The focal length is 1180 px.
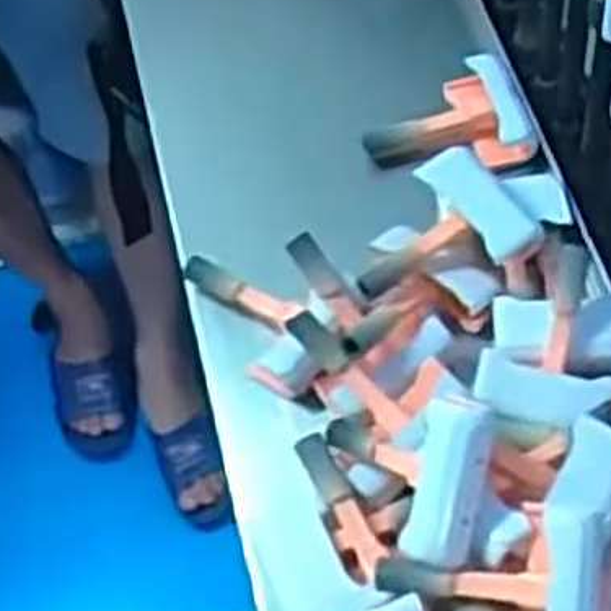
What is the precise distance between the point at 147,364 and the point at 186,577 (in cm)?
28.6

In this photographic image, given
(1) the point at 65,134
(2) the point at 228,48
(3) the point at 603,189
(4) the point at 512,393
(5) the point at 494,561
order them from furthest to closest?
(1) the point at 65,134, (2) the point at 228,48, (3) the point at 603,189, (4) the point at 512,393, (5) the point at 494,561

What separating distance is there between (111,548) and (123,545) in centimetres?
1.9

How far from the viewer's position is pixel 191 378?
1.559 meters

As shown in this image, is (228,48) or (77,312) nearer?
(228,48)

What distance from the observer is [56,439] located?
171.7 cm

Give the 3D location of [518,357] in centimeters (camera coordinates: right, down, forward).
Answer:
(11.8, 2.9, 65.1)

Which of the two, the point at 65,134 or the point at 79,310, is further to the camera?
the point at 79,310

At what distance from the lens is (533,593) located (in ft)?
1.803

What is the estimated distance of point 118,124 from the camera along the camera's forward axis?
104.2 cm

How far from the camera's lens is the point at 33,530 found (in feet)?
5.747

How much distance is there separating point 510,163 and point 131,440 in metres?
1.010

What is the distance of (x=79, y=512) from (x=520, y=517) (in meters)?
1.227

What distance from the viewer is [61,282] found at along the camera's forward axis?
1688 mm

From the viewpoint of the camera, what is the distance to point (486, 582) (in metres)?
0.560

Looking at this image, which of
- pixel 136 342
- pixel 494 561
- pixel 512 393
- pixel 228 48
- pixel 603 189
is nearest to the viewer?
pixel 494 561

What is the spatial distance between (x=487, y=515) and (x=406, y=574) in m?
0.048

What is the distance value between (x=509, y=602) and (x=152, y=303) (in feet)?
3.446

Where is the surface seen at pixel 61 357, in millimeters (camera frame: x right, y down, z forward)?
(-338, 71, 1696)

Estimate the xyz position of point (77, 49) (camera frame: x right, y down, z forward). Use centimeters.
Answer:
(-22.3, -25.1, 117.0)

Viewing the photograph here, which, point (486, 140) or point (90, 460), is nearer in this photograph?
point (486, 140)

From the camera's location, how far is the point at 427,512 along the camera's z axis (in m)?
0.572

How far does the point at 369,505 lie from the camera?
63.1 cm
